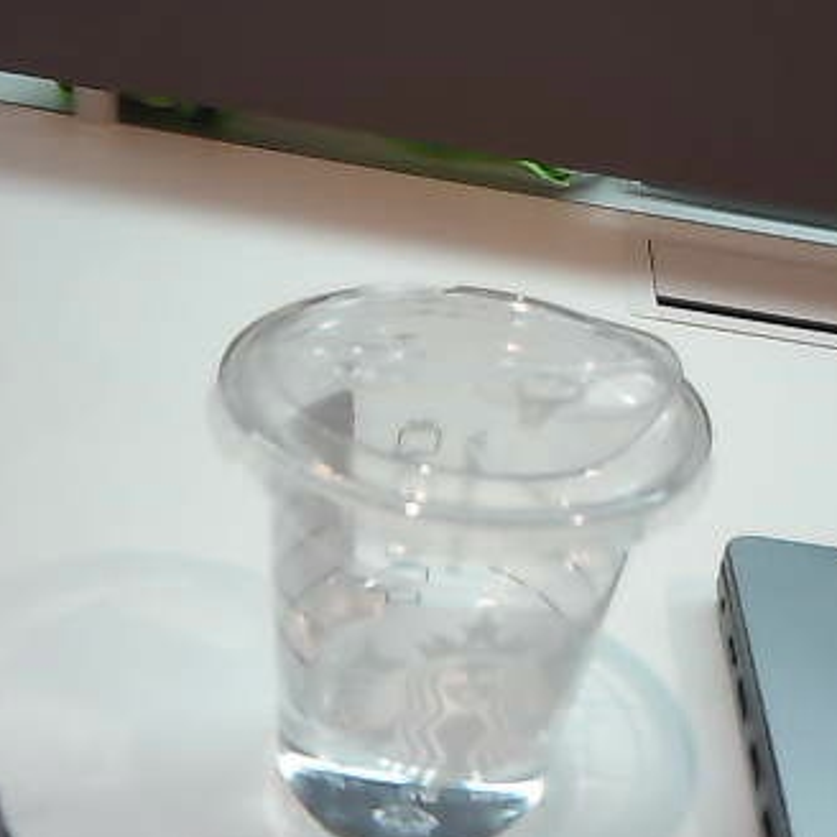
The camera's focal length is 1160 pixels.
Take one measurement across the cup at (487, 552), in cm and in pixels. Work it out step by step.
Real size: about 12.1 cm
Endpoints: (443, 288), (531, 809)
Apparent size = sqrt((531 - 443)^2 + (809 - 288)^2) = 528 px
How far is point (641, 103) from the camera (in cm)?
64.1
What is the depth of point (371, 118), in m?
0.65
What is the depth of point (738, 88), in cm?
63.5
